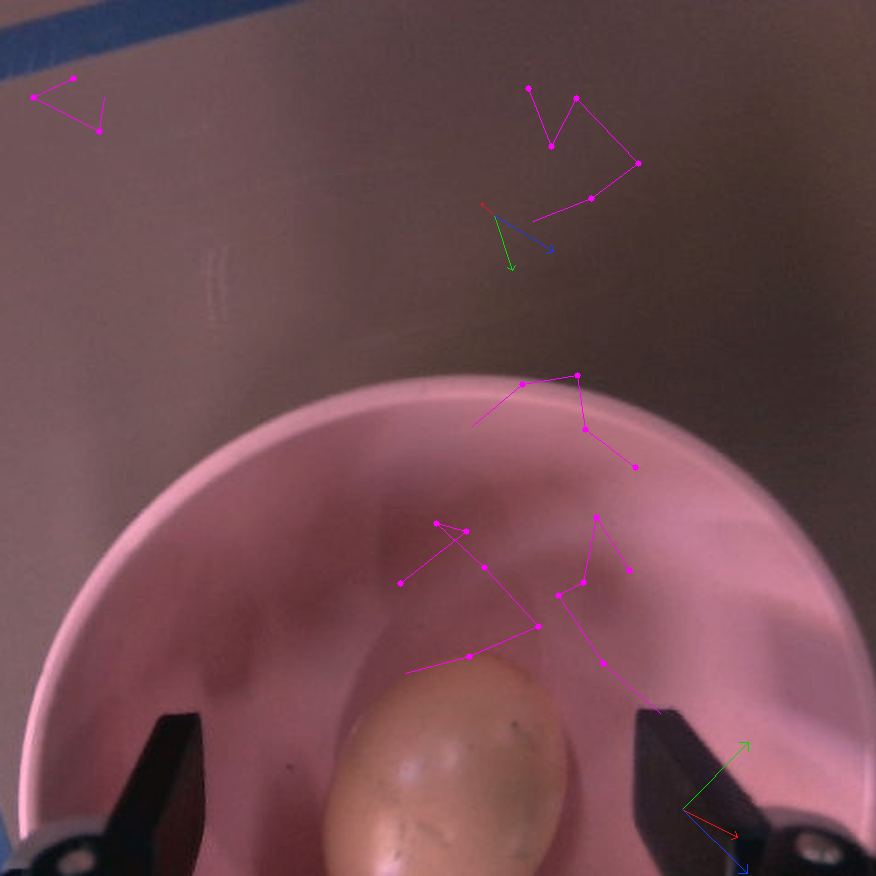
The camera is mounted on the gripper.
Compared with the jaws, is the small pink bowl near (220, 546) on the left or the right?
Left
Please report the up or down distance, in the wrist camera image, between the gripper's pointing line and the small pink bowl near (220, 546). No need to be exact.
Up: 41 millimeters
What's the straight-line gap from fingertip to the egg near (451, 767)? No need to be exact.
11 millimeters
